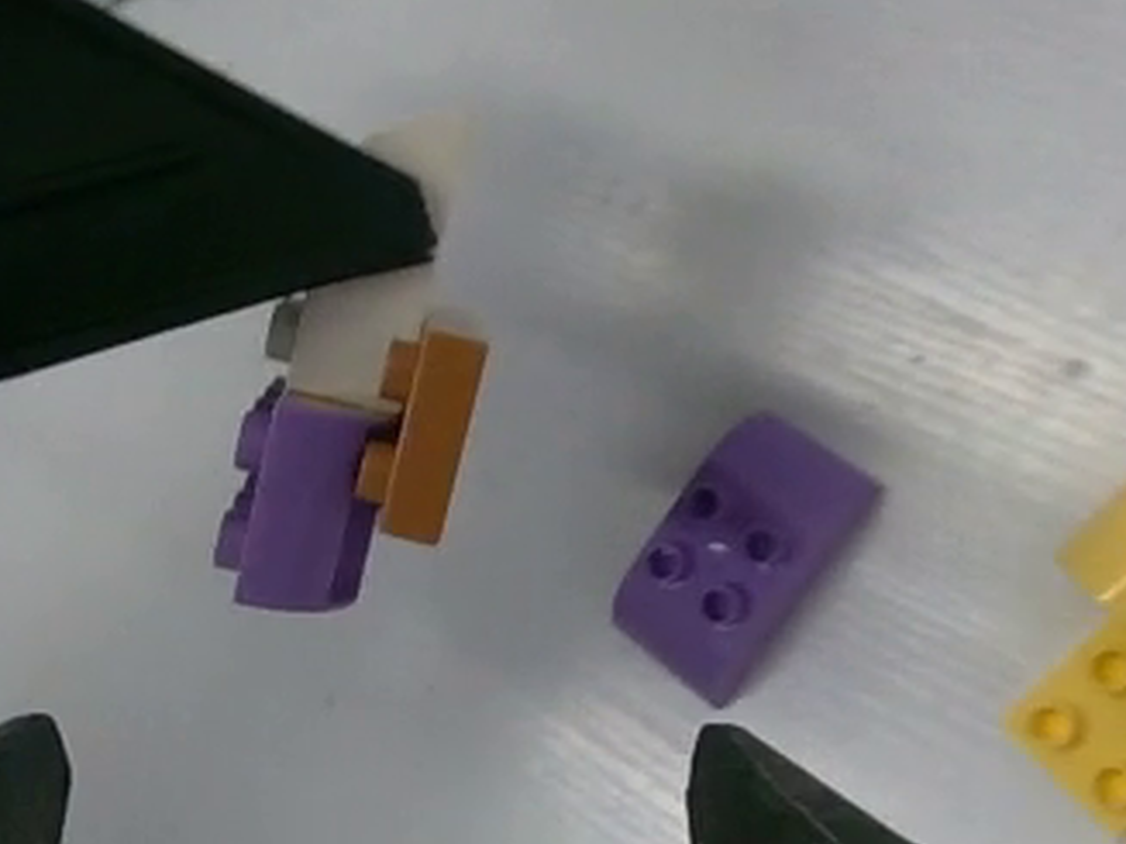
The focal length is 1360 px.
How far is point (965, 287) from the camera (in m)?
0.289
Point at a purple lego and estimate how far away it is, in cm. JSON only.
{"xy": [773, 504], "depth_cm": 29.0}
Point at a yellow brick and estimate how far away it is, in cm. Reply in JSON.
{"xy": [1117, 725], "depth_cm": 25.7}
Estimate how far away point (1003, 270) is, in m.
0.284
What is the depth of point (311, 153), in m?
0.197
